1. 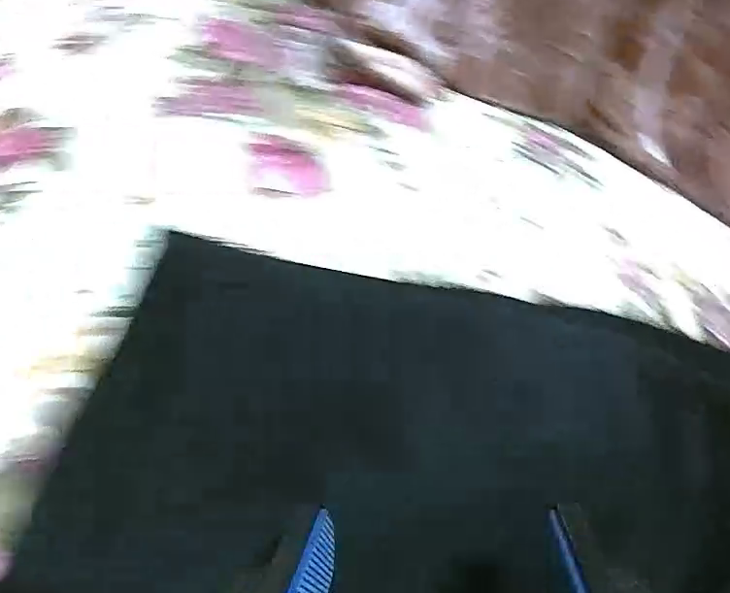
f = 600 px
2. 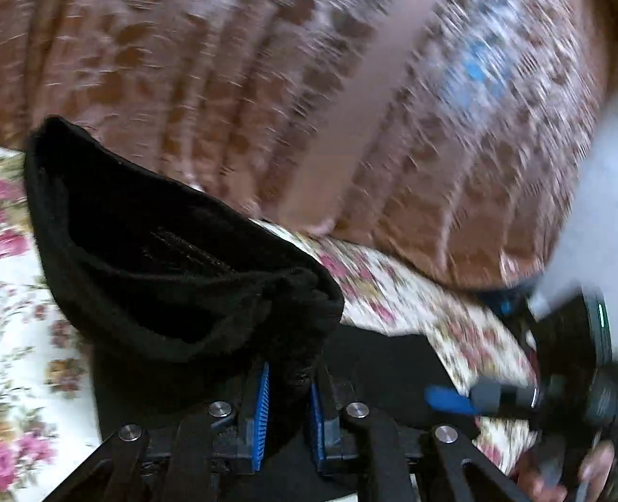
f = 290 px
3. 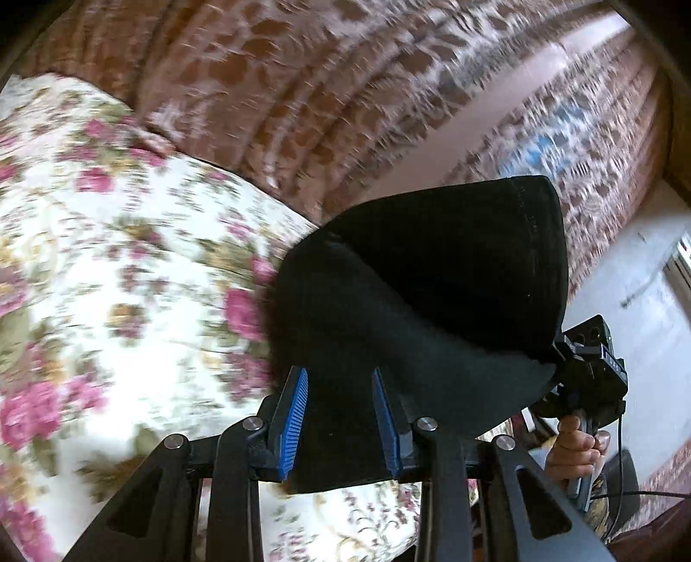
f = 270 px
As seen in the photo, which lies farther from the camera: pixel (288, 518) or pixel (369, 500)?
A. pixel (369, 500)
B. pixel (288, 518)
A.
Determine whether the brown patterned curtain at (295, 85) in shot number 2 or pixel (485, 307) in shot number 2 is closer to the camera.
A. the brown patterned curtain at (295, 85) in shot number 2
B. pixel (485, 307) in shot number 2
A.
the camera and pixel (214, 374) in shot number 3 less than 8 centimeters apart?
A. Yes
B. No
B.
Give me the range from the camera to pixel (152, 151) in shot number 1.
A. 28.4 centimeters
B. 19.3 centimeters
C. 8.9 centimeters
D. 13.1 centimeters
A.
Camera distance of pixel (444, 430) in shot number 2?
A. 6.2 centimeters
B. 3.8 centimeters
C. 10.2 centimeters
A.
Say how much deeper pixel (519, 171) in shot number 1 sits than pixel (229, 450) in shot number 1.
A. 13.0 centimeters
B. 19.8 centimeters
B.
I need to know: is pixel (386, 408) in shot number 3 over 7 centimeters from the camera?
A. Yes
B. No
A.
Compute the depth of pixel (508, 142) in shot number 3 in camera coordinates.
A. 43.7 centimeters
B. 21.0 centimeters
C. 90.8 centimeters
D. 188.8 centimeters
A.
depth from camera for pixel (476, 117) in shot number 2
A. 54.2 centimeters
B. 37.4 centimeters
A.
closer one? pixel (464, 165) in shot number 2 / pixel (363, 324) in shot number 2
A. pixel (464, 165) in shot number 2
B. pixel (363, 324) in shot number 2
B.
